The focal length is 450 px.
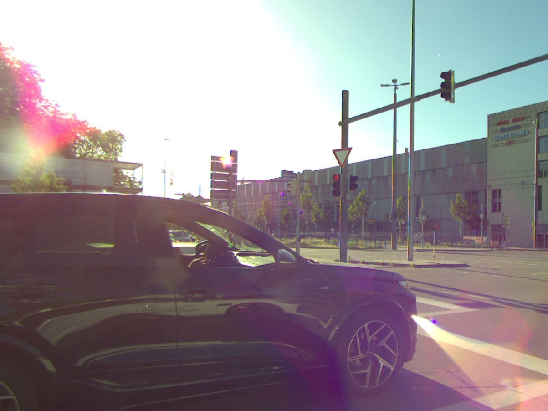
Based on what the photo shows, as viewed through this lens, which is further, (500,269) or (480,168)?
(480,168)

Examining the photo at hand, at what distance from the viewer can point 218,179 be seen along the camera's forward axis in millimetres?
33669

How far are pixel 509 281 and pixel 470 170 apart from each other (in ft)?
224

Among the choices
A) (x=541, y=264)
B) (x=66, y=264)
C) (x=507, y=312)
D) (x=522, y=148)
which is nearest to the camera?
(x=66, y=264)

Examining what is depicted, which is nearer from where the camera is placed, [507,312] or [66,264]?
[66,264]

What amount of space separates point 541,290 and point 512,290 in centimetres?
75

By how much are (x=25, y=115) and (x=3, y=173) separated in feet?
31.9

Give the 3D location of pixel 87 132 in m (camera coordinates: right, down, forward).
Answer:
(-26.01, -9.76, 66.85)

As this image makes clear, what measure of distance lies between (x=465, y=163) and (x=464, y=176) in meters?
2.21

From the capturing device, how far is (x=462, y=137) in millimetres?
75487

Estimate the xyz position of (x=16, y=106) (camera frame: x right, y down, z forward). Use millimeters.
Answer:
(-28321, -10485, 53779)

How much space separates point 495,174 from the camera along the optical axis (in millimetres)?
69225

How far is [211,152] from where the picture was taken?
1321 inches

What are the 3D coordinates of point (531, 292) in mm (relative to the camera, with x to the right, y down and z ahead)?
(5883, 1898, 9625)

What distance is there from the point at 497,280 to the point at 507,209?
63.5m

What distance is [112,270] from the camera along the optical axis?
3.19 meters

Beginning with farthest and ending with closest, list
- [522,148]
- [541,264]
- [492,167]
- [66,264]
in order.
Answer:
1. [492,167]
2. [522,148]
3. [541,264]
4. [66,264]

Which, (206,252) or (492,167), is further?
(492,167)

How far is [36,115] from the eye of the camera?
55163 mm

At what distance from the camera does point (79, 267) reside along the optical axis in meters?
3.07

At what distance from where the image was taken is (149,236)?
4.10m

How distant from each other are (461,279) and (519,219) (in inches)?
2466

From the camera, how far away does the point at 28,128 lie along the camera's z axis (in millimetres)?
56619
